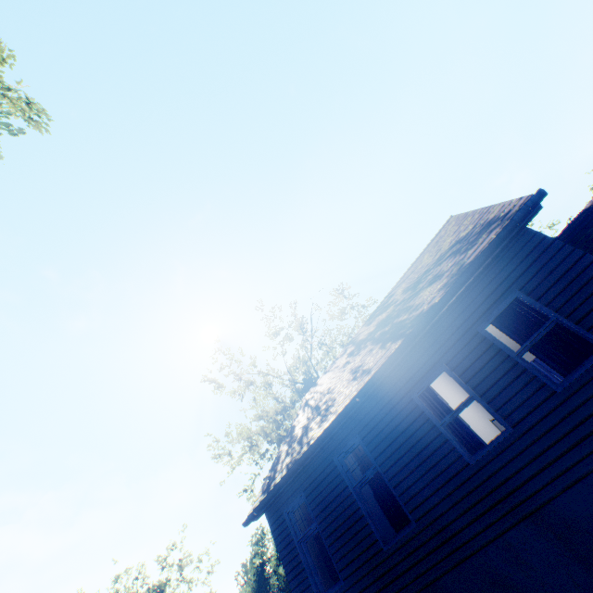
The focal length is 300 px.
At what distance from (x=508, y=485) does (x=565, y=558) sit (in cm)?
102

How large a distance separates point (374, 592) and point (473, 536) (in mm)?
2681

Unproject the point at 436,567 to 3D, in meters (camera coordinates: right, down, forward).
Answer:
(2.66, 5.13, 5.62)

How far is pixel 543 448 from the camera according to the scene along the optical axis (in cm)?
493

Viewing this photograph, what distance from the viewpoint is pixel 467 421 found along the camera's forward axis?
32.7 feet

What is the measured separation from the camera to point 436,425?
6.12m

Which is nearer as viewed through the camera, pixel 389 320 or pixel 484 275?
pixel 484 275

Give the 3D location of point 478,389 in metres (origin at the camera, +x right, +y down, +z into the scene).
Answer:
(3.55, 1.81, 5.77)

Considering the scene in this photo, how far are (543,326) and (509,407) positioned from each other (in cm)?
157

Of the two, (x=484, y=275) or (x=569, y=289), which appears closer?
(x=569, y=289)

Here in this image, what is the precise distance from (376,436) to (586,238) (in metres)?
7.87

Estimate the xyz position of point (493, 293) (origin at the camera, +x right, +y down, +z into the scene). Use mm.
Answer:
(3956, -65, 5957)

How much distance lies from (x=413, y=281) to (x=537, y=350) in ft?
16.2

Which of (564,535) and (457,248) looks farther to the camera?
(457,248)

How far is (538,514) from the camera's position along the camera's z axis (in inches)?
189

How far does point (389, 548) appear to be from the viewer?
6.29 meters

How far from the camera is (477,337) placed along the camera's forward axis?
598 centimetres

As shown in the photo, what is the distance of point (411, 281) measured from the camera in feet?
34.6

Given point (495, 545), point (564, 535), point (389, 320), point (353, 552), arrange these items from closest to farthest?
point (564, 535)
point (495, 545)
point (353, 552)
point (389, 320)

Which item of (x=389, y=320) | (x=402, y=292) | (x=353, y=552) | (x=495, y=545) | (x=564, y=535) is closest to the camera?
(x=564, y=535)

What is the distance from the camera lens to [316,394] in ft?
42.3

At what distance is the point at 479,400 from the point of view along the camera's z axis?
5680mm

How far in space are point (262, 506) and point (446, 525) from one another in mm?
5164
